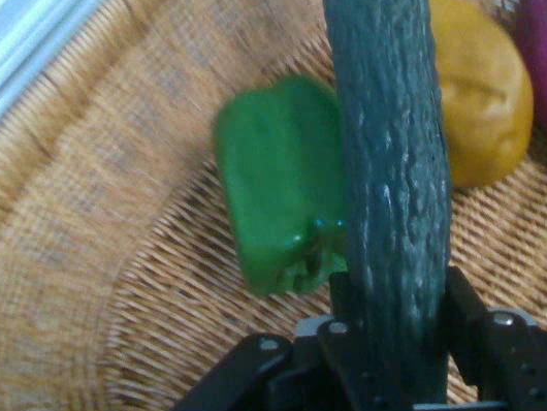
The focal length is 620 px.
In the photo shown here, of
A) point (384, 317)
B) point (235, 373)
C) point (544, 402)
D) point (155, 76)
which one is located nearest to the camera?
point (544, 402)

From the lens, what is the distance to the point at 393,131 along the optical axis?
162 mm

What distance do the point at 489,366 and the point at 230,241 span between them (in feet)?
0.587

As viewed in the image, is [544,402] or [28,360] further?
[28,360]

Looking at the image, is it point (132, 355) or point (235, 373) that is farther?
point (132, 355)

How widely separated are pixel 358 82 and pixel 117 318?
166mm

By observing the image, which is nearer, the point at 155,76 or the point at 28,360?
the point at 28,360

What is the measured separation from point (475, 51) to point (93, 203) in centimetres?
17.5

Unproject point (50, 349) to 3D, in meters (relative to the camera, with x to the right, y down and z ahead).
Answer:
(-0.091, 0.059, 0.258)

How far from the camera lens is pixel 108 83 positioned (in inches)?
10.61

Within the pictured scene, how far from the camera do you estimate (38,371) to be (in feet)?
0.825

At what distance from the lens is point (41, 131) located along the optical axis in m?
0.251

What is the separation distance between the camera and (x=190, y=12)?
291mm

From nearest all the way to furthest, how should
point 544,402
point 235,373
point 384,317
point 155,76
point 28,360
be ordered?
point 544,402 < point 235,373 < point 384,317 < point 28,360 < point 155,76

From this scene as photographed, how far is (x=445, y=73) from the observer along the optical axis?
250 mm

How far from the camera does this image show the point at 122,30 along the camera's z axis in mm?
265

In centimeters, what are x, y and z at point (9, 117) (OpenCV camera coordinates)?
(-9.9, -3.3, 23.9)

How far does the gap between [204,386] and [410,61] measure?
0.098 m

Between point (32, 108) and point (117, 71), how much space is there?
0.043 meters

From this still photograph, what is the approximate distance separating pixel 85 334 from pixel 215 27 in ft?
0.506

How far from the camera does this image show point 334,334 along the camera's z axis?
0.130 meters

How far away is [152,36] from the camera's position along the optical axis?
27.9cm

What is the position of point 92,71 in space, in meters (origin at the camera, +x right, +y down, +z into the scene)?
(-0.075, -0.055, 0.261)
